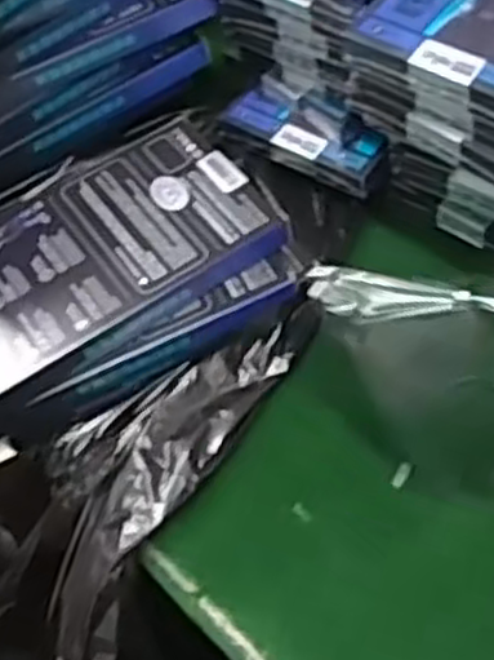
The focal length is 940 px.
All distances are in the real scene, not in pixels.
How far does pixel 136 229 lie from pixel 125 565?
151 mm

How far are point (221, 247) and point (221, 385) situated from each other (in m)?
0.063

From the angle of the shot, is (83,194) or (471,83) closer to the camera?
(471,83)

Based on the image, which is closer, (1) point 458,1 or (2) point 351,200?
(1) point 458,1

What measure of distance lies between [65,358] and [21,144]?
0.129 meters

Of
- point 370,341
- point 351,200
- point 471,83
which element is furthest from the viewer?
point 351,200

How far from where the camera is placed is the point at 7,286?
436mm

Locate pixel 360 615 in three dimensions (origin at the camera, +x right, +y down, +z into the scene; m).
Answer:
(0.045, 0.112, 0.380)

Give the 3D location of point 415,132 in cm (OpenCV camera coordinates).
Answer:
(7.4, -8.7, 40.3)

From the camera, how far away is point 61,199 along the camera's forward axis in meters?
0.467

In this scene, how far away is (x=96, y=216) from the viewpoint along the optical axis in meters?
0.455

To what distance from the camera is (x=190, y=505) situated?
416mm

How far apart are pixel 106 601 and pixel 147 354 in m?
0.105

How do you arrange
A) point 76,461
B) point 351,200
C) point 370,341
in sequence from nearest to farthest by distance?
point 370,341
point 76,461
point 351,200

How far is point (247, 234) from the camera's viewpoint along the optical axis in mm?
436

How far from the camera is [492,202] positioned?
0.440 meters

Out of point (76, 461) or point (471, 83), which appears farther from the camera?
point (76, 461)

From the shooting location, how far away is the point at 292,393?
0.440 metres

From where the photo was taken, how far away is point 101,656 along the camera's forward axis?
16.08 inches

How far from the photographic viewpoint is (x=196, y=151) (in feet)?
1.543

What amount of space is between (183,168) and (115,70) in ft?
0.225

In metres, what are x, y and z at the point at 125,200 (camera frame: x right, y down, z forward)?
(-0.059, -0.063, 0.460)

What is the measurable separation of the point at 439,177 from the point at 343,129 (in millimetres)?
59
